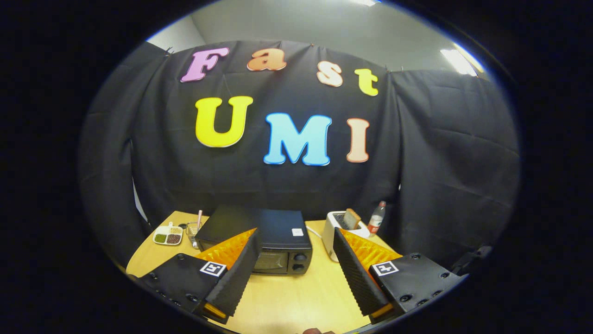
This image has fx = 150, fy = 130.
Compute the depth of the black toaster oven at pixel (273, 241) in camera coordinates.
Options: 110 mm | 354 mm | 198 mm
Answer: 354 mm
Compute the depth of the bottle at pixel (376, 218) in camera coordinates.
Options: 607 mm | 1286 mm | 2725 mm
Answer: 607 mm
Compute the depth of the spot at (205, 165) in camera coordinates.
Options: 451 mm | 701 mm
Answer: 701 mm
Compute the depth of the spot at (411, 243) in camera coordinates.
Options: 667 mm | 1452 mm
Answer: 667 mm
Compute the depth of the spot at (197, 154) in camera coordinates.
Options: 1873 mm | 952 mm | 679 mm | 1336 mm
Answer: 679 mm
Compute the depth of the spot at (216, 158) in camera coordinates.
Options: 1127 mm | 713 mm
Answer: 713 mm
